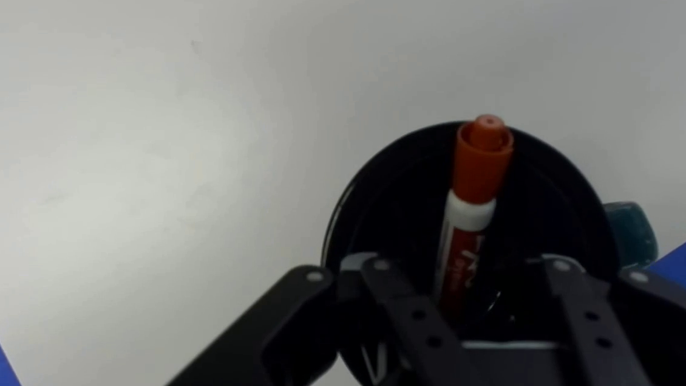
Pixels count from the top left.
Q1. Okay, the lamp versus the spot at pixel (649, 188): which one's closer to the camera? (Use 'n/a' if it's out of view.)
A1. n/a

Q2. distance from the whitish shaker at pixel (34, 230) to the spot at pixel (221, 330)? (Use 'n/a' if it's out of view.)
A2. n/a

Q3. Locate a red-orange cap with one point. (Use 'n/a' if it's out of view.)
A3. (479, 172)

